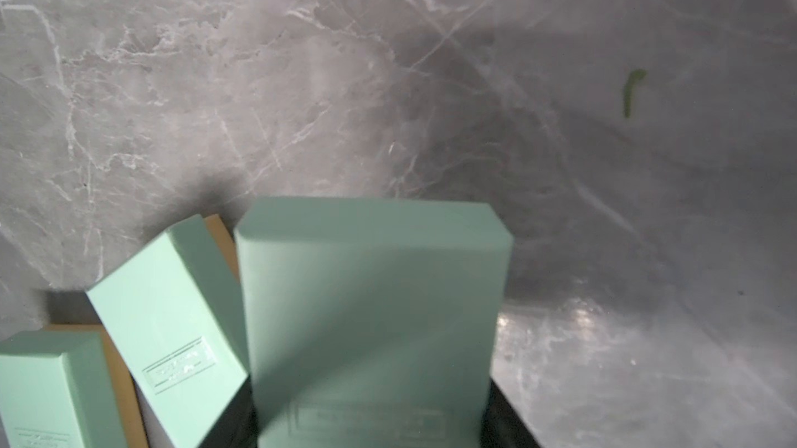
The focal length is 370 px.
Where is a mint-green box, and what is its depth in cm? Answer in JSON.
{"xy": [49, 375], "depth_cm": 15.9}
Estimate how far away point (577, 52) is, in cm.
10.8
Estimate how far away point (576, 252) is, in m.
0.12
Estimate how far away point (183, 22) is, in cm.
14.3
